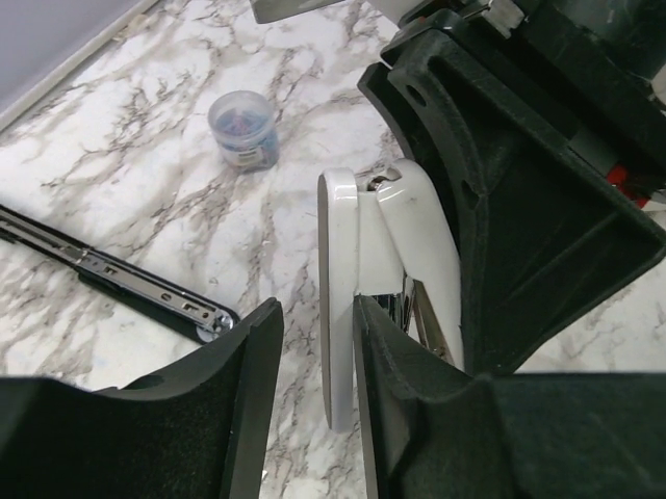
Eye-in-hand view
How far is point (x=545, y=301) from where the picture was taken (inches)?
The depth is 5.6 inches.

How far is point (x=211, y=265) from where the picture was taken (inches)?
The depth is 14.4 inches.

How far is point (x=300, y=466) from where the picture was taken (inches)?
The depth is 11.8 inches.

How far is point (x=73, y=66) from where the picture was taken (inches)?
The depth is 18.5 inches.

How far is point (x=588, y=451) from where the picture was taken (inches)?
The depth is 1.2 inches.

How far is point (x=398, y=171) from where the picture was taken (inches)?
The depth is 5.3 inches.

